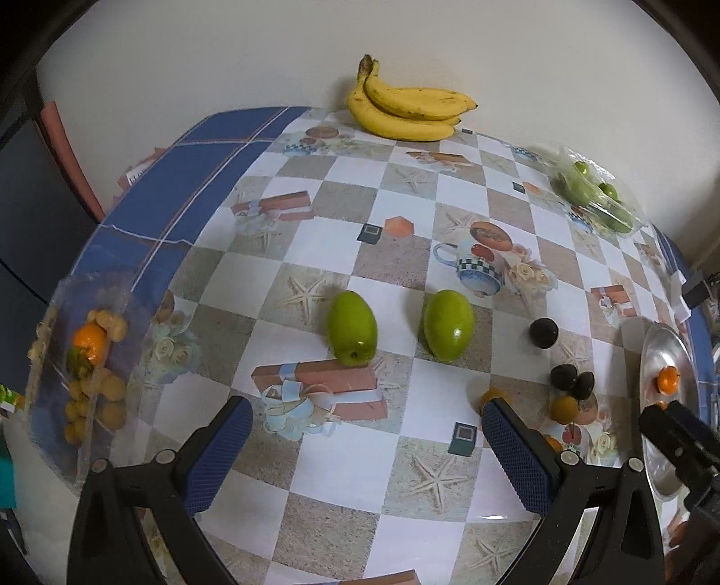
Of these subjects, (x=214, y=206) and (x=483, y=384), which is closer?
(x=483, y=384)

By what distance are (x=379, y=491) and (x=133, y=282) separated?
1.076 feet

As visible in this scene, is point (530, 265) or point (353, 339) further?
point (530, 265)

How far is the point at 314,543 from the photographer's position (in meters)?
0.147

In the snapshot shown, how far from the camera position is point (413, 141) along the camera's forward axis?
359mm

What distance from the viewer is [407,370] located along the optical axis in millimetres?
210

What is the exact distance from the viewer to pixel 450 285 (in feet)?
0.804

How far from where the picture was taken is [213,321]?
22.0cm

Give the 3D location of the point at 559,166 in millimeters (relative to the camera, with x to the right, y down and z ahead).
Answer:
(326, -252, 327)

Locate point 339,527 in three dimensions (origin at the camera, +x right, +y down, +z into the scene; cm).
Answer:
(-1.8, 14.9, 15.5)

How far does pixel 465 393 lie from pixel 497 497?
92 millimetres

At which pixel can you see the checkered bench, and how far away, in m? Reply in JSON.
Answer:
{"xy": [315, 243], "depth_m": 0.259}

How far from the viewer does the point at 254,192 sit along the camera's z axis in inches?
11.50

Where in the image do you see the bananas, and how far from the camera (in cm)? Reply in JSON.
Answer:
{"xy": [405, 110], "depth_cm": 32.1}

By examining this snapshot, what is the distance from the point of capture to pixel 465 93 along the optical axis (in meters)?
0.343

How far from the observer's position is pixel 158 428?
0.570 ft

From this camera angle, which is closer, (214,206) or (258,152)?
(214,206)

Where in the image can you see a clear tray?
(50, 405)

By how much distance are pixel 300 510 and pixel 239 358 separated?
5.04 inches

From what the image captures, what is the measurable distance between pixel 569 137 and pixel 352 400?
0.583m
